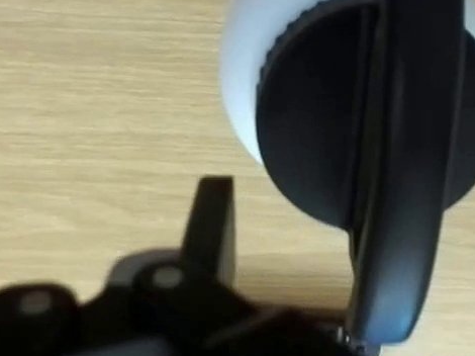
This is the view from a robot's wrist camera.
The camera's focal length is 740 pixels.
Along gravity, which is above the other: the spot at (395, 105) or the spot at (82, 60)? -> the spot at (395, 105)
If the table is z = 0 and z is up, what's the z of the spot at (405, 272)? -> ~28.6 centimeters
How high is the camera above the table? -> ~42.9 centimeters
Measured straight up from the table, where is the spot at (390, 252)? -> ~28.6 centimeters
